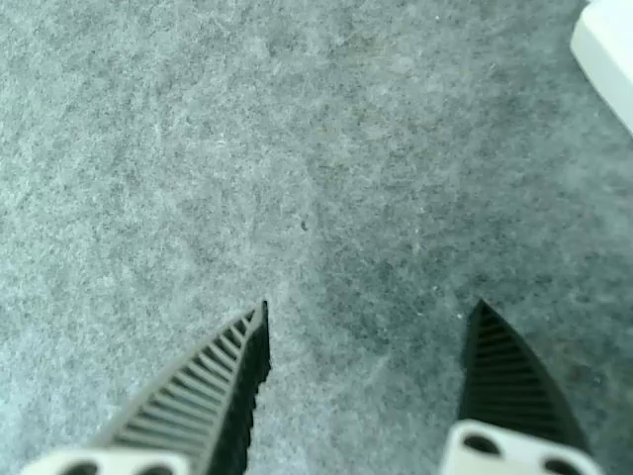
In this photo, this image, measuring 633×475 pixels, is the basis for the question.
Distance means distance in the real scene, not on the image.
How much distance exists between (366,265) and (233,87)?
92 millimetres

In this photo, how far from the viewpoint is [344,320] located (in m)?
0.149

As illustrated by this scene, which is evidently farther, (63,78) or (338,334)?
(63,78)

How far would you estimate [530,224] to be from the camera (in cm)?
13.4

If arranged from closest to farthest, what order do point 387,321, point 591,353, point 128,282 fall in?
point 591,353 < point 387,321 < point 128,282

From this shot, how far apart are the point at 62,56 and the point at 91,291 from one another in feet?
0.391

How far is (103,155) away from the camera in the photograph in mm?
200

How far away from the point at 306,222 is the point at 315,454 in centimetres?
7.7

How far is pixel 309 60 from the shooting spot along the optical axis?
0.170m

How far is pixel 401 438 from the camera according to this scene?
0.451ft

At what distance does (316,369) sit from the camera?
15.0 centimetres

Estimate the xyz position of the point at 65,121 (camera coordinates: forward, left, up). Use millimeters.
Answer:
(212, 118, 55)

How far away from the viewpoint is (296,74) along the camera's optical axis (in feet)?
0.561

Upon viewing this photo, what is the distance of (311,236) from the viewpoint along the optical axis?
0.159 metres

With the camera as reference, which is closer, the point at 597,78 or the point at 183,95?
the point at 597,78

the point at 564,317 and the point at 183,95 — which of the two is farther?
the point at 183,95

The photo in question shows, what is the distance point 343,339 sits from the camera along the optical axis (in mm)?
148

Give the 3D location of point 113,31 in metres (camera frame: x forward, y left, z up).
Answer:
(0.211, 0.096, 0.098)

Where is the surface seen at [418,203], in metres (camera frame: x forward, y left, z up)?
(0.147, -0.034, 0.012)

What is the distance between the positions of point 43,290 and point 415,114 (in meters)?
0.176

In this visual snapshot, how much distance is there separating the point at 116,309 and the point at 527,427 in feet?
0.527

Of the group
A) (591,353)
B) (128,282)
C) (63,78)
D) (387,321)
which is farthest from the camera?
(63,78)

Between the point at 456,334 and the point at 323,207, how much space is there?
0.200ft
